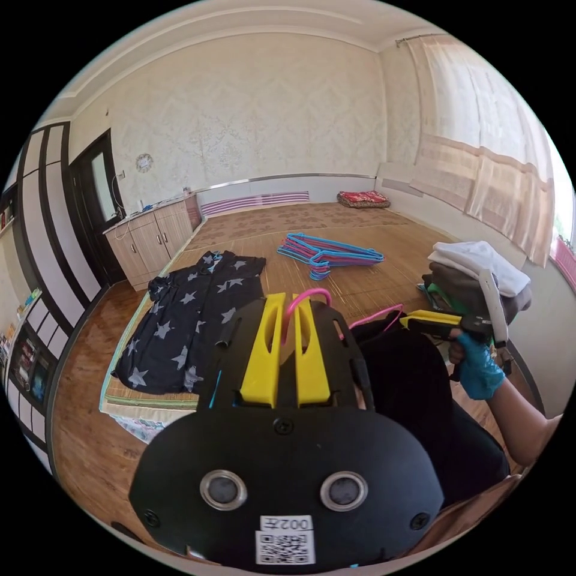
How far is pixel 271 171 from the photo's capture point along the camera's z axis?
154.6 cm

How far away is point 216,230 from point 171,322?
1.01 m

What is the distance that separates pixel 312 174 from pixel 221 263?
1.57 m

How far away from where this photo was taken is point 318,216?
4.409 feet

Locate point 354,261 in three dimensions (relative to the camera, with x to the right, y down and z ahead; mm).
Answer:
(256, -119, 643)

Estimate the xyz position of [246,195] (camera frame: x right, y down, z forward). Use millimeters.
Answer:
(-480, -1043, 1643)

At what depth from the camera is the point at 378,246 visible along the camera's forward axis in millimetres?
836

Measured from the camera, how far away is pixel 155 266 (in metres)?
1.48

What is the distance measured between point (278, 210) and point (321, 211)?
43.7 cm

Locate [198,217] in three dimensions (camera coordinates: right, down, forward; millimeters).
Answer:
(-998, -803, 1579)

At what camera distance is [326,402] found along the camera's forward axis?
0.196 ft

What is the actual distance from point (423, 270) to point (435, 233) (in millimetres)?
795

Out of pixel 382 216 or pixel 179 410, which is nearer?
pixel 179 410

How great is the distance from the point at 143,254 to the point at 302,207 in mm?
1762

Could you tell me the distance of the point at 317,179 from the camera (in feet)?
5.46

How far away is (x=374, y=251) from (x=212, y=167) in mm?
1793

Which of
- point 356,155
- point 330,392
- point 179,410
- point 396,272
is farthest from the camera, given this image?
point 356,155

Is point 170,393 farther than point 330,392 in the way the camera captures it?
Yes

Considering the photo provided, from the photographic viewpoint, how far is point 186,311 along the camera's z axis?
0.51 metres

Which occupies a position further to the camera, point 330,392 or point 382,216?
point 382,216

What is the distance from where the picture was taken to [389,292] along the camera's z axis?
0.53m

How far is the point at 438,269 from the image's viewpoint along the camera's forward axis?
33.9cm

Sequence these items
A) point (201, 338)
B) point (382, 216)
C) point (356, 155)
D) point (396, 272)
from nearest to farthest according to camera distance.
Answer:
point (201, 338) → point (396, 272) → point (382, 216) → point (356, 155)
